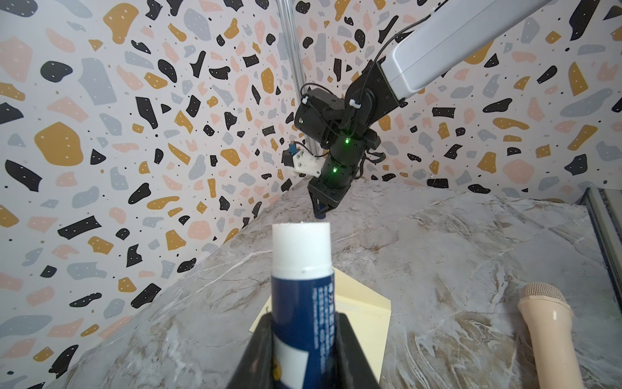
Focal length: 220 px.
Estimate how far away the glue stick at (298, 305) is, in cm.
7.5
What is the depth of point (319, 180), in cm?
41.1
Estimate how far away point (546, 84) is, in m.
0.448
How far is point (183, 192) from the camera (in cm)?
53.5
